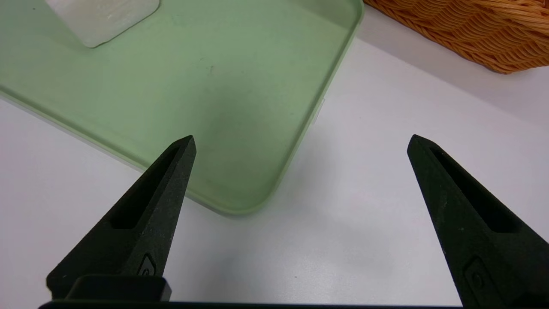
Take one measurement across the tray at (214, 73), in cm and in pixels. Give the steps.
True size ≈ 25.7 cm
Edge pixels: (26, 107), (318, 107)
Size in pixels = 318 - 26 = 292 px
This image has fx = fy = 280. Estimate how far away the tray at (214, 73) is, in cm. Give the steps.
Depth = focal length · true size / size in pixels = 280 · 25.7 / 292 = 24.6 cm
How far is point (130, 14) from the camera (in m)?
0.260
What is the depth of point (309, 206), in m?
0.241
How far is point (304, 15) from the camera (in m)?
0.292
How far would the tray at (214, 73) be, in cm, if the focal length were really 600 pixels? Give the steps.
Depth = focal length · true size / size in pixels = 600 · 25.7 / 292 = 52.8 cm
